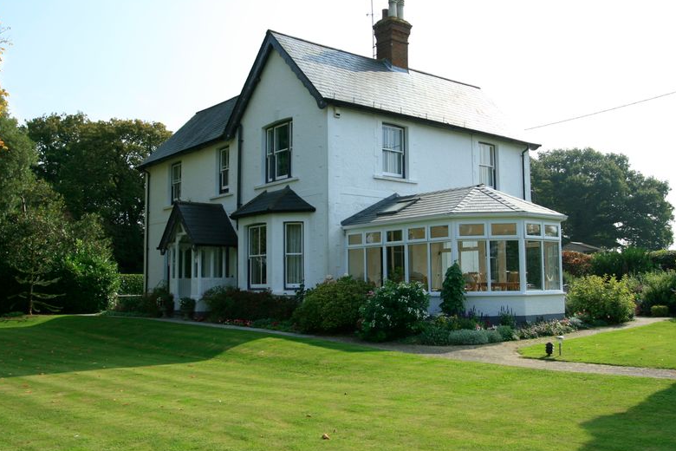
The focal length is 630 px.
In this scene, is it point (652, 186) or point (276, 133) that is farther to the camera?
point (652, 186)

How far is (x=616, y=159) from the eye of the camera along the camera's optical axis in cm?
7291

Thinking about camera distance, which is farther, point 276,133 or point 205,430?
point 276,133

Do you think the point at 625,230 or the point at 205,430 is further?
the point at 625,230

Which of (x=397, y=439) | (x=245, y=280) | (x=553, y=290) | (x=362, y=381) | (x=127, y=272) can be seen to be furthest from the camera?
(x=127, y=272)

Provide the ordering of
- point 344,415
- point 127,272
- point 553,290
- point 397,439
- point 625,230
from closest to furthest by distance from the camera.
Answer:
point 397,439, point 344,415, point 553,290, point 127,272, point 625,230

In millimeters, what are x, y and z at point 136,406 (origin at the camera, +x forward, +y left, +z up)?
(9130, 2882, -2582)

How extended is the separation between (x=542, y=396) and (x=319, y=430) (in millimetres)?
3742

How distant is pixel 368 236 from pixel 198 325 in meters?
6.32

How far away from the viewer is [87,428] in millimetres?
7722

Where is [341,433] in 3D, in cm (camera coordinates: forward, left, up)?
(734, -4, -239)

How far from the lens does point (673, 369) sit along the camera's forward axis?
11711 millimetres

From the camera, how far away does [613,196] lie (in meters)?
68.0

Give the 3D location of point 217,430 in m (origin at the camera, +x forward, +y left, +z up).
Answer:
(7.52, 1.41, -2.41)

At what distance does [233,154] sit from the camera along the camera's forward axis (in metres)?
26.1

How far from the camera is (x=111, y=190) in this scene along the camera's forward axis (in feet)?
170

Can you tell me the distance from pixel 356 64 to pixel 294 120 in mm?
3817

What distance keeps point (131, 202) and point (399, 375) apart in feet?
148

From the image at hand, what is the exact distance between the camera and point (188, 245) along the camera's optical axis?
26124mm

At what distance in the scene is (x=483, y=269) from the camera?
18.6 meters

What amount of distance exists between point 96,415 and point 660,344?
12636mm

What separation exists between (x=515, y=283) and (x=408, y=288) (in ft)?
12.2

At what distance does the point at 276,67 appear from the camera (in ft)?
77.5
